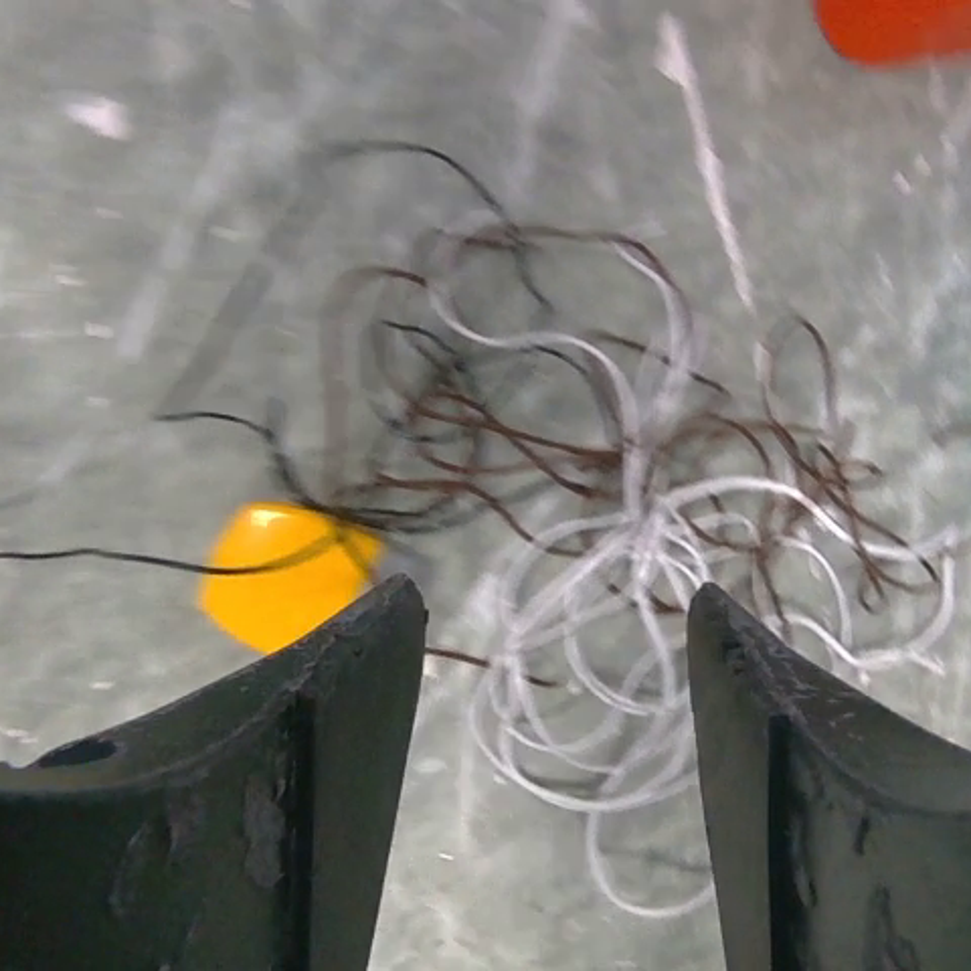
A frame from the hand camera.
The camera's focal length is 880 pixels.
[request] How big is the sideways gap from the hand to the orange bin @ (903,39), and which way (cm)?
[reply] 10.7 centimeters to the right
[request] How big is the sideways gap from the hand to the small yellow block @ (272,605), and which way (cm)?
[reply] 8.4 centimeters to the left
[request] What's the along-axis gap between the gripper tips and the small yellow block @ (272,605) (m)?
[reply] 0.049 meters
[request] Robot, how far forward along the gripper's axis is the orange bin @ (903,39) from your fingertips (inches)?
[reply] 8.5 inches
